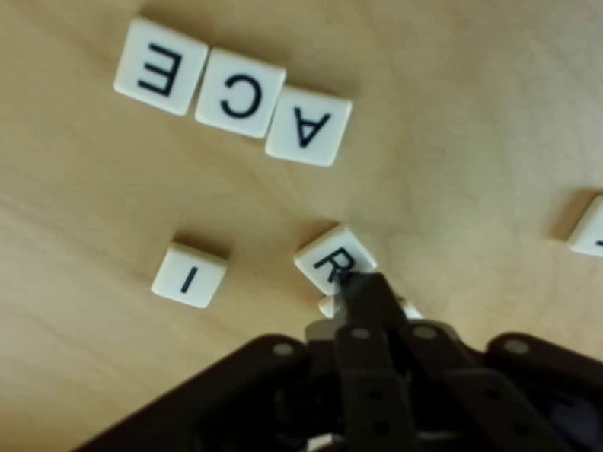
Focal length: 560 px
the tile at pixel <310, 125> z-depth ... 0.143 meters
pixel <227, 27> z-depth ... 0.132 meters
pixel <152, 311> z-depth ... 0.179 meters
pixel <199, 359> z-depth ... 0.193 meters
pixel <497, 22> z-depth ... 0.139 meters
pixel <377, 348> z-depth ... 0.122 meters
